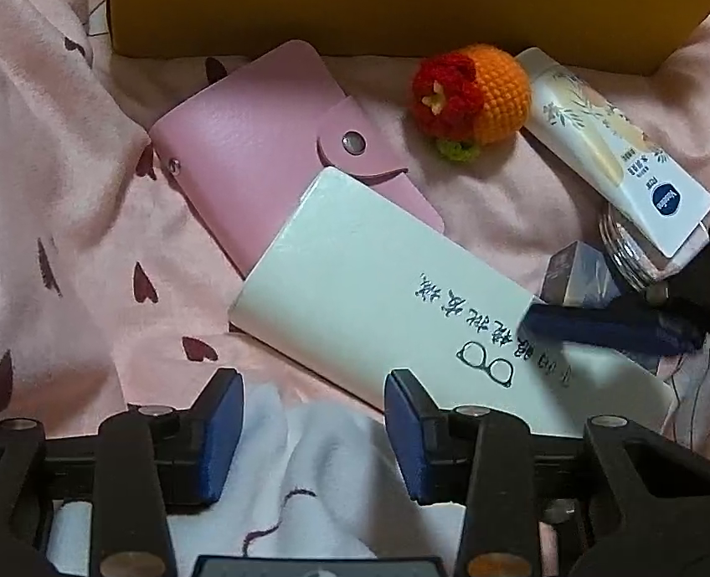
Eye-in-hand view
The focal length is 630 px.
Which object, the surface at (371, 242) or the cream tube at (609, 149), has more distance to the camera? The cream tube at (609, 149).
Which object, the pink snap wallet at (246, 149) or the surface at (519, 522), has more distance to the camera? The pink snap wallet at (246, 149).
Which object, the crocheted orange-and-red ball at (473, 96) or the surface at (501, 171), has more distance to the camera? The surface at (501, 171).
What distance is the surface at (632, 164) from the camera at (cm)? 25.7 centimeters.
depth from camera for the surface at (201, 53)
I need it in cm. 24.2 centimeters.
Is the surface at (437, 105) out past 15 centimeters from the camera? Yes.
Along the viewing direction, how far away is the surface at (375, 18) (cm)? 24.4 centimeters.
